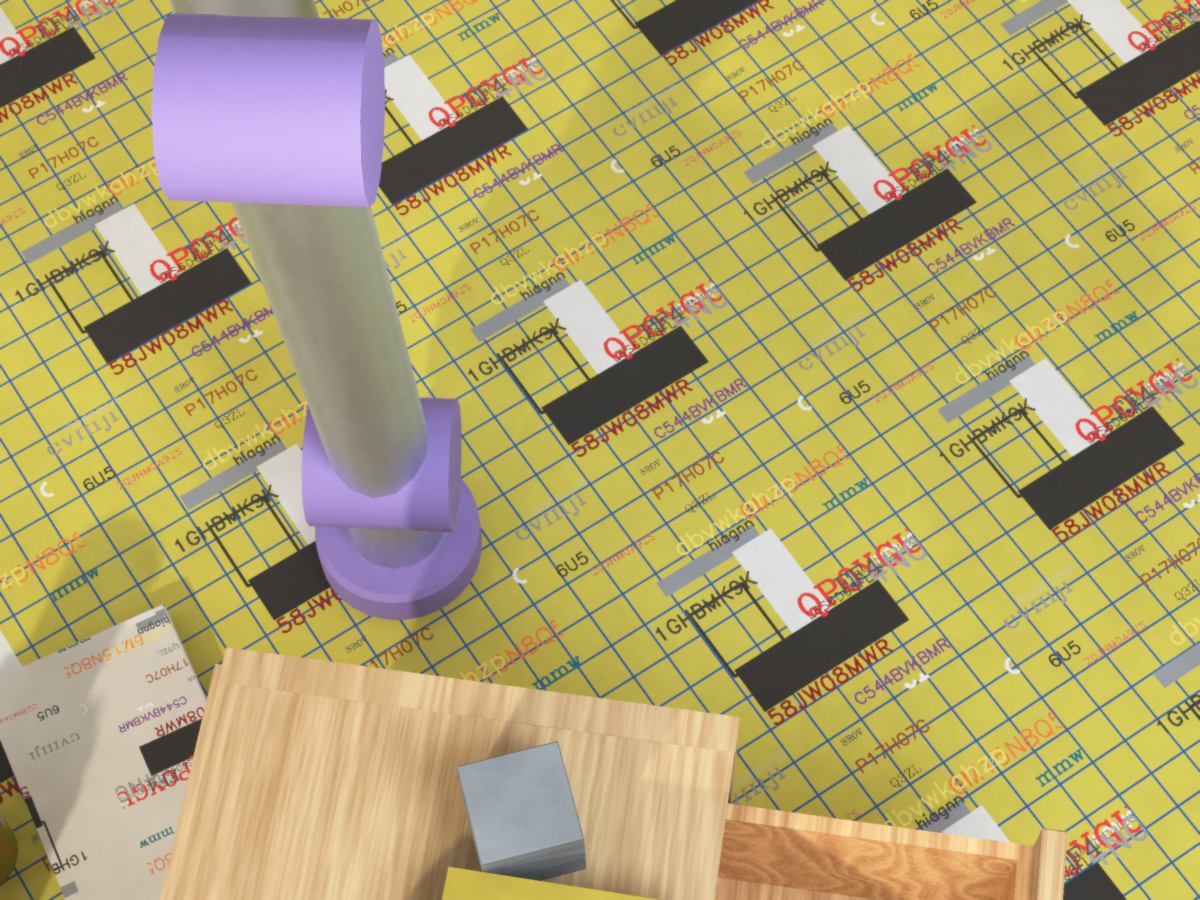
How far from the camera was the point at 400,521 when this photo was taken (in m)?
1.432

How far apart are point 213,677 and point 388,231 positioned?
1.757 ft

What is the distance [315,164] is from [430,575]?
0.546 metres

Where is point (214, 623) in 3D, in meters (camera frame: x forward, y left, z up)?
(1.539, 0.239, -0.108)

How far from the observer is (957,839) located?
1198 millimetres

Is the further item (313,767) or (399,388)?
(399,388)

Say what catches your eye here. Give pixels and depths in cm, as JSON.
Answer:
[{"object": "cube", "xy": [523, 814], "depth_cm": 111.3}]

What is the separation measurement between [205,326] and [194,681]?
0.257 meters

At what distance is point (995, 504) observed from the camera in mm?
1567

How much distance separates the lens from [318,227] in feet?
3.538

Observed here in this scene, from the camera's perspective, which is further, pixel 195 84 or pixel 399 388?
pixel 399 388

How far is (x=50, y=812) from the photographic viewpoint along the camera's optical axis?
146.7 centimetres

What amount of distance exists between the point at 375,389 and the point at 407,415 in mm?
68

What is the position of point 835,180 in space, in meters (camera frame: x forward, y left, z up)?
(1.676, -0.159, 0.182)

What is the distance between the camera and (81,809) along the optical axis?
1468 millimetres

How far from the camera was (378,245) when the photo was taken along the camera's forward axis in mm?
1163

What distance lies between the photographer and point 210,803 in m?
1.167

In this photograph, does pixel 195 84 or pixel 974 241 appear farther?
pixel 974 241
